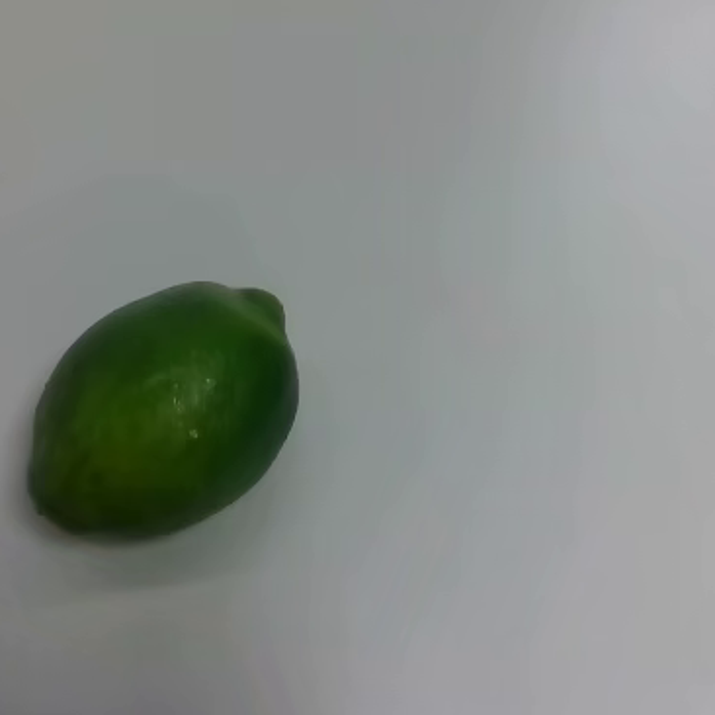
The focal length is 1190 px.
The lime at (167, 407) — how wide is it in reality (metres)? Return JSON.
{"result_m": 0.077}
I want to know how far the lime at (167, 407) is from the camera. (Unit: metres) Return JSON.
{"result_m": 0.335}
